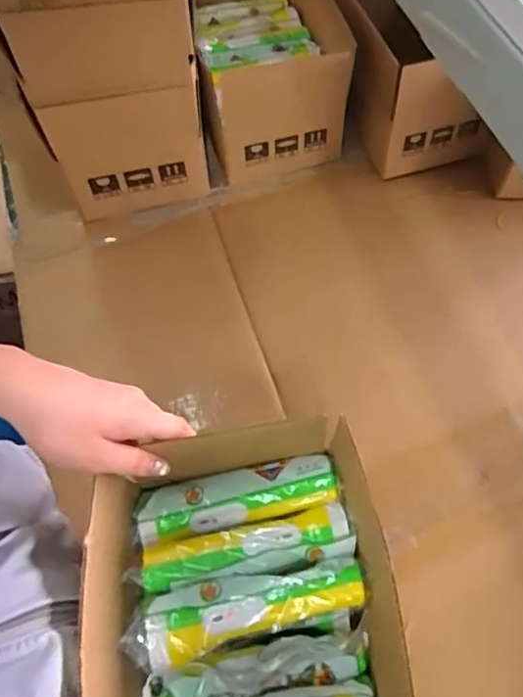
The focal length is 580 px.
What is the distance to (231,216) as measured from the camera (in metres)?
0.80

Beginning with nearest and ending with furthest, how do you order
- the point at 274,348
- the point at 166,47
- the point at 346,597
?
the point at 346,597 < the point at 166,47 < the point at 274,348

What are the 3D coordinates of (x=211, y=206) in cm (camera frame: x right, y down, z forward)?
(-6.8, -20.4, 81.6)

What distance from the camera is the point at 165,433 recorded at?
0.46 metres

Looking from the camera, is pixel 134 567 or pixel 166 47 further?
pixel 166 47

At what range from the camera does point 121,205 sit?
30.74 inches

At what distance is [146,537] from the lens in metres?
0.52

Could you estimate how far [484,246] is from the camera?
72.9cm

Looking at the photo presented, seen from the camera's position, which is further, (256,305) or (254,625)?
(256,305)

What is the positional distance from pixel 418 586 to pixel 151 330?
0.42 meters

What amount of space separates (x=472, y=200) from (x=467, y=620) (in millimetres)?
529

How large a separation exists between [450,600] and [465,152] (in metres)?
0.58

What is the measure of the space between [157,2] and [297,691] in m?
0.62

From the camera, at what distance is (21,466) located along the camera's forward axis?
0.53 m

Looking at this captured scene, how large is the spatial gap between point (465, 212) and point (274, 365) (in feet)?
1.12

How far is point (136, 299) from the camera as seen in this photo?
759mm

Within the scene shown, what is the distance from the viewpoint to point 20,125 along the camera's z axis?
87.6 centimetres

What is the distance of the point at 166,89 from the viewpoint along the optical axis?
2.082 feet

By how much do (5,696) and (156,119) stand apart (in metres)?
0.54

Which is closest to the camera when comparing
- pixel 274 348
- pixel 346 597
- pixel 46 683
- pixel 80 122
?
pixel 46 683

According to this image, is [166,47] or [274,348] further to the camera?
[274,348]

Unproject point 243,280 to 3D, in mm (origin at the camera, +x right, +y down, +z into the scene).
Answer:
(-21, -93, 767)

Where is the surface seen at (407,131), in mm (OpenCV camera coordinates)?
(199, -297, 744)
